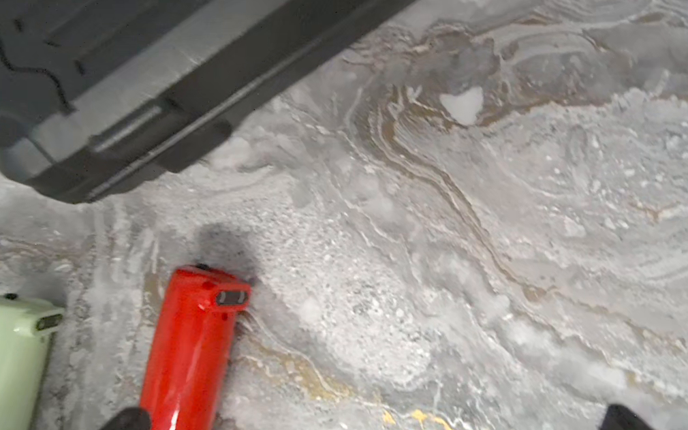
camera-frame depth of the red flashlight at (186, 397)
I'd say 22.7 centimeters.
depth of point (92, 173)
I'd say 21.9 centimeters.
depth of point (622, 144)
I'd say 20.2 centimeters.
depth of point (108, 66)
I'd say 19.2 centimeters.
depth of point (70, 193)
I'd say 23.0 centimeters.
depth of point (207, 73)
I'd say 19.4 centimeters.
